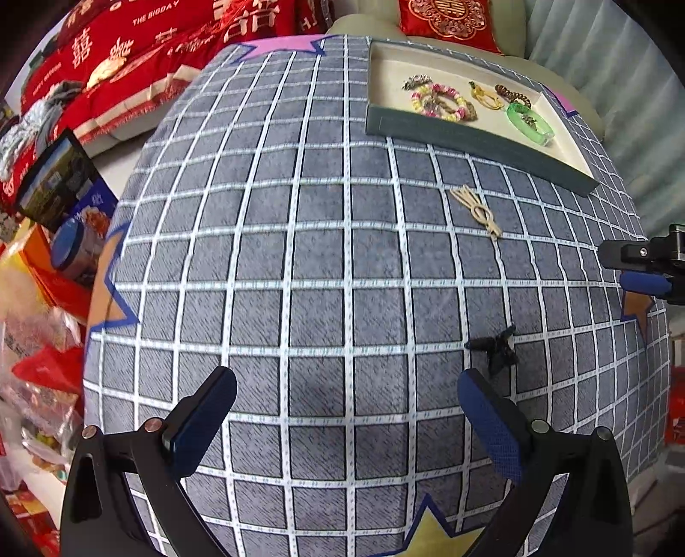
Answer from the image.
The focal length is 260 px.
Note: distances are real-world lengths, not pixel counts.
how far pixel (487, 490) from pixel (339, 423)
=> about 15.3 cm
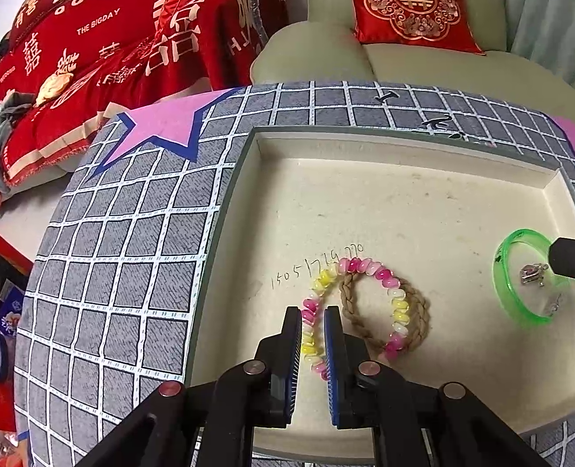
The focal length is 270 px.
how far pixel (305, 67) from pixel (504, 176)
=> about 40.0 cm
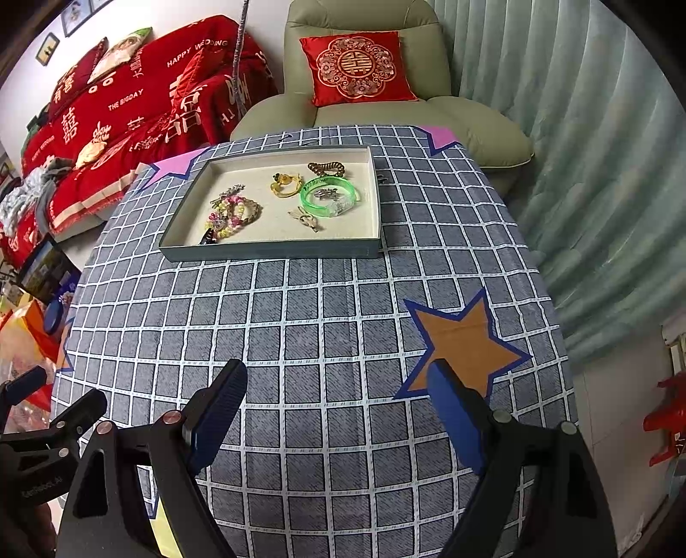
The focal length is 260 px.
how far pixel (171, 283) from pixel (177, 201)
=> about 19.0 cm
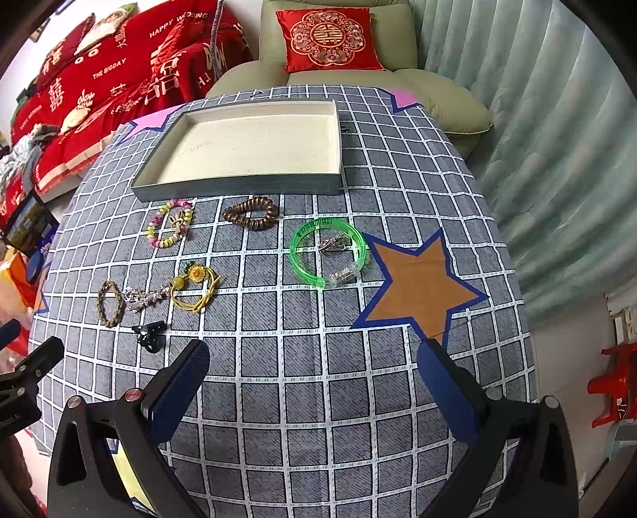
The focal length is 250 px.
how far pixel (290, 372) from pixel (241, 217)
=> about 16.9 cm
